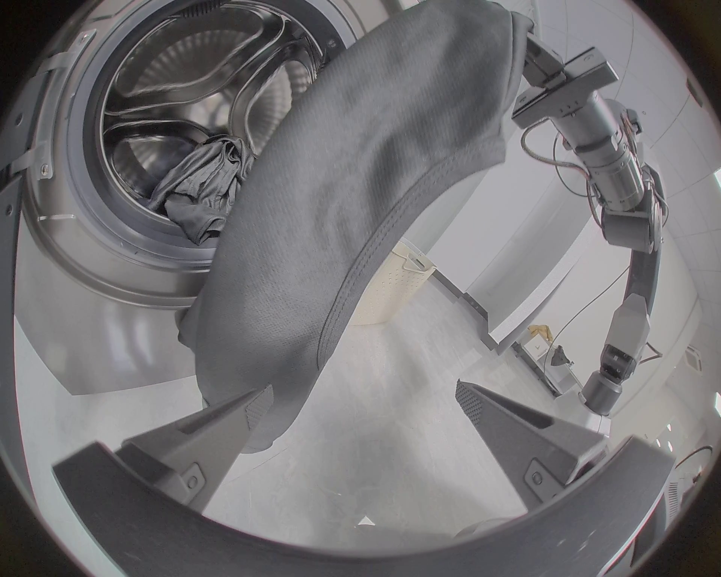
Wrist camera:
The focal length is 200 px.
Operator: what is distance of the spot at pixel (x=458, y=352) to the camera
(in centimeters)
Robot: 111.4
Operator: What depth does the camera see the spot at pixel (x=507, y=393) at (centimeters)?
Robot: 106.0
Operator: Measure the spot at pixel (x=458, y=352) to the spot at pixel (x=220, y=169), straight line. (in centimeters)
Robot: 135.9
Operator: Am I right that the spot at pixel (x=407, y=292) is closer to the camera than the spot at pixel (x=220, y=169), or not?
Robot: no
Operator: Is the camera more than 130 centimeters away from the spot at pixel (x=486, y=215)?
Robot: yes
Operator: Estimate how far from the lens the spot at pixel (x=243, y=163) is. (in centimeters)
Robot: 25.9
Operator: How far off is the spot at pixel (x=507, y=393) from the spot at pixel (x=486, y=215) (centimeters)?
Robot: 190.1
